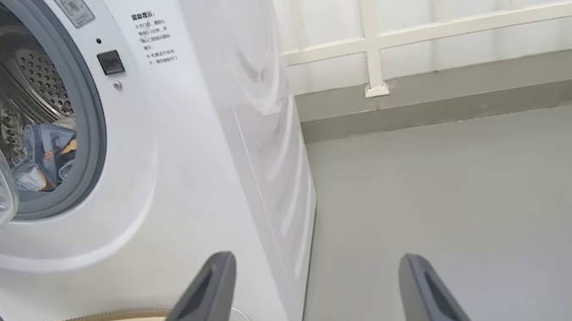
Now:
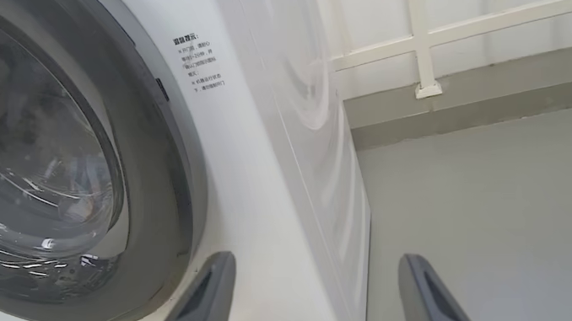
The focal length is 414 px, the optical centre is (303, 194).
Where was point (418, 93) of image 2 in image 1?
[367, 93]
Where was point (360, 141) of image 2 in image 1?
[310, 135]
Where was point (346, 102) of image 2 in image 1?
[298, 96]
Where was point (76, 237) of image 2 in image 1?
[27, 202]
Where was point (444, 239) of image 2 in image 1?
[382, 226]
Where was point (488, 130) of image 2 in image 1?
[430, 130]
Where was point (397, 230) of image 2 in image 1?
[341, 217]
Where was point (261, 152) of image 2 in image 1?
[209, 126]
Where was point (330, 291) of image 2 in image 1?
[270, 261]
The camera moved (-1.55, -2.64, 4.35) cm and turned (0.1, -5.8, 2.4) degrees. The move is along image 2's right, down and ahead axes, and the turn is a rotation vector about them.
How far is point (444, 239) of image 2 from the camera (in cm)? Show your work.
Same point in image 1: (382, 226)
Lens distortion: small
Corrected for the turn = (382, 226) rotated by (-0.1, 5.8, -2.4) degrees = (428, 223)
Disparity in x = 428 - 444 = -16 px
Pixels from centre = 428 - 303 = 125 px
Depth = (focal length * move right - pixels from centre * move ahead) / disparity = (414 * (-1.55) - 125 * 4.35) / (-16) = (-641.7 - 543.75) / (-16) = -1185.45 / (-16) = 74.1 cm
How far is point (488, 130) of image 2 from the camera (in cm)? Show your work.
Same point in image 1: (430, 130)
Lens distortion: small
Corrected for the turn = (430, 130) rotated by (-0.1, 5.8, -2.4) degrees = (474, 122)
Disparity in x = 474 - 488 = -14 px
Pixels from centre = 474 - 303 = 171 px
Depth = (focal length * move right - pixels from centre * move ahead) / disparity = (414 * (-1.55) - 171 * 4.35) / (-14) = (-641.7 - 743.85) / (-14) = -1385.55 / (-14) = 99.0 cm
